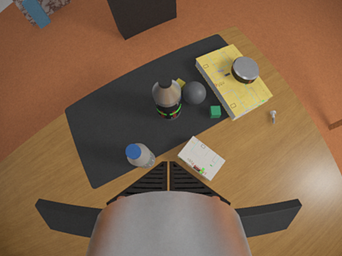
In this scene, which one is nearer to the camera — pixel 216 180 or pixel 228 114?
pixel 216 180

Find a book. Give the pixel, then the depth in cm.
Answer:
[228, 86], 51.6 cm

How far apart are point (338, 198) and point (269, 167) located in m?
0.34

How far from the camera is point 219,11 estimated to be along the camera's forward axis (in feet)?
5.57

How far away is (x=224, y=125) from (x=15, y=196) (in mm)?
778

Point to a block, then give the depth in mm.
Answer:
(215, 112), 505 mm

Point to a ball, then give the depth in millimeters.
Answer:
(194, 93), 484 millimeters

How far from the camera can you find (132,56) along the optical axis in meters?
1.56

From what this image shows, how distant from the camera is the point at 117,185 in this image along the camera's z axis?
0.49 m

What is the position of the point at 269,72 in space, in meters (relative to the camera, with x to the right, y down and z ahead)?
(0.348, -0.195, 0.566)

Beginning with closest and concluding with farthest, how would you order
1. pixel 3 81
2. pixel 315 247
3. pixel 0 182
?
pixel 315 247
pixel 0 182
pixel 3 81

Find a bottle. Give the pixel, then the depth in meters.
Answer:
(167, 97), 0.404 meters

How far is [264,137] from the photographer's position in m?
0.51

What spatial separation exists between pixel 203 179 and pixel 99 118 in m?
0.36

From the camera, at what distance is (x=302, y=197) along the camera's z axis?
0.45 m

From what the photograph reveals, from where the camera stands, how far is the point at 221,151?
1.644ft

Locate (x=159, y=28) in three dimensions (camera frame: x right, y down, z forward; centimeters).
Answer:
(-11.5, -99.4, 164.9)

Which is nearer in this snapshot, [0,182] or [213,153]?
[213,153]

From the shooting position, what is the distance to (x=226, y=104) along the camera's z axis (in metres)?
0.52

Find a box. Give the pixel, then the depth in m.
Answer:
[201, 158], 0.461 m

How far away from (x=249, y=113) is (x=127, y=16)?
4.574 ft

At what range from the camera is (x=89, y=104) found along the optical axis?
55.9 cm

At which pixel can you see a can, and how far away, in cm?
[245, 70], 49.0 cm
